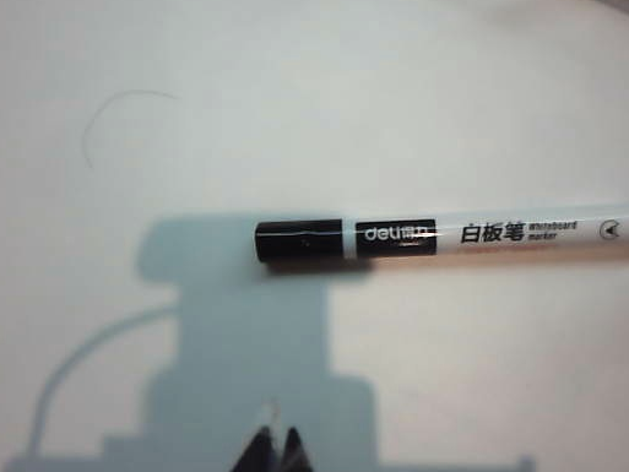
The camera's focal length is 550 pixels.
The point at column 608, row 265 — depth?
About 7.8 in.
What's the camera's distance to the point at column 395, row 410?
About 7.8 in.
the depth at the loose marker seen at column 464, row 236?
About 7.5 in.
What's the depth of the point at column 606, row 300 in this frame?
About 7.7 in.
What's the straight distance from the loose marker seen at column 464, row 236 over to the point at column 392, row 342?
About 1.8 in.
